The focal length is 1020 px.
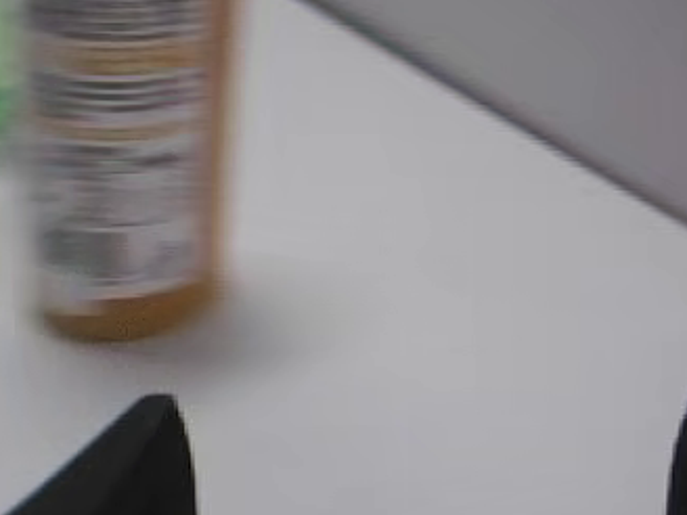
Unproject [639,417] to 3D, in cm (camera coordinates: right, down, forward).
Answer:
(7.4, 4.0, 25.0)

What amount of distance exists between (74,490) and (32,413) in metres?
0.163

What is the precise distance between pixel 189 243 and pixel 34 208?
0.132 ft

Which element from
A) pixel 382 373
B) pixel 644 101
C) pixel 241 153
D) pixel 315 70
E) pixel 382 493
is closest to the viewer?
pixel 382 493

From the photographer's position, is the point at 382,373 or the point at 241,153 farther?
the point at 241,153

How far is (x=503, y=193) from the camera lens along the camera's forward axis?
0.340m

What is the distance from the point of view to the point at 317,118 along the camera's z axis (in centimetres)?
38.2

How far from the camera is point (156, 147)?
25.2 cm

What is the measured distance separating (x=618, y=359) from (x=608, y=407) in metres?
0.020

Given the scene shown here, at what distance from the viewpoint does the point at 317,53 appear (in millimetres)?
433

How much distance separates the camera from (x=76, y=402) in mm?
255

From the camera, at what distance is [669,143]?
1.054 feet

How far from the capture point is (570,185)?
13.58 inches

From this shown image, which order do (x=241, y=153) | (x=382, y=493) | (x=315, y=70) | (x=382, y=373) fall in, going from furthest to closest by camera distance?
1. (x=315, y=70)
2. (x=241, y=153)
3. (x=382, y=373)
4. (x=382, y=493)

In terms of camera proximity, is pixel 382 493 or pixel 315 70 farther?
pixel 315 70

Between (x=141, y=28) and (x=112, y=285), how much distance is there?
6.8 cm

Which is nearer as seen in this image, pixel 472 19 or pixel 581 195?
pixel 581 195

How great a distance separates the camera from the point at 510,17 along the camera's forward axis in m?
0.364

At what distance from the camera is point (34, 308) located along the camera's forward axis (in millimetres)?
280

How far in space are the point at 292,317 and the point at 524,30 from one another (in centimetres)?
14.6

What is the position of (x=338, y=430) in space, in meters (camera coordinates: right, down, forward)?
(-0.001, 0.041, 0.247)

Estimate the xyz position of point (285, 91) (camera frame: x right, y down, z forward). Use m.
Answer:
(-0.022, -0.064, 0.402)

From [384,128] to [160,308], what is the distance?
0.432ft
